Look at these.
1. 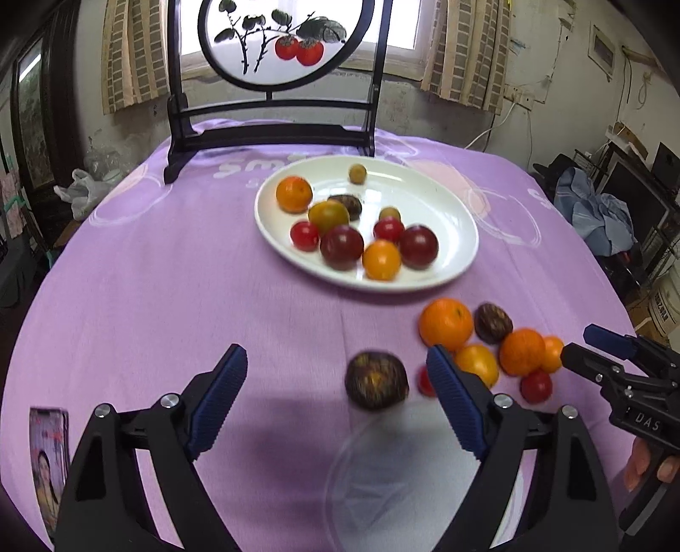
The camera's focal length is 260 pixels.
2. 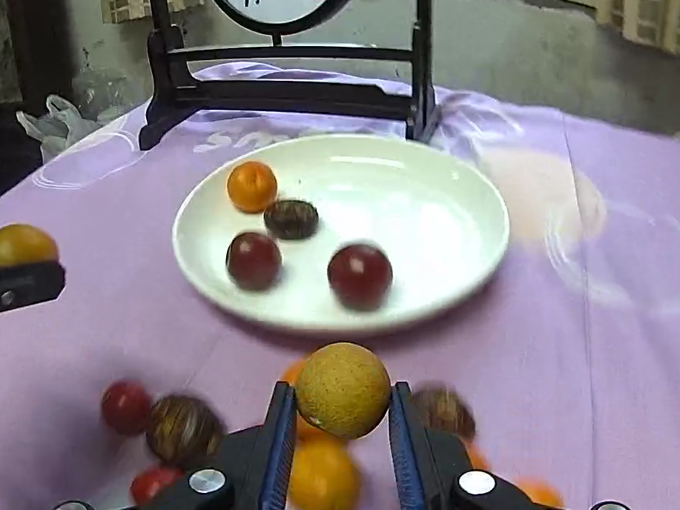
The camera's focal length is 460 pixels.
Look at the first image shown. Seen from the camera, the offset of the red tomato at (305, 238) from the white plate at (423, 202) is 150 millimeters to the left, 69 millimeters down and 98 millimeters back.
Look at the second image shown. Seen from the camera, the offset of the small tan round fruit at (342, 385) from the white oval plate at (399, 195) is 51 millimeters to the left, 101 millimeters down and 291 millimeters back.
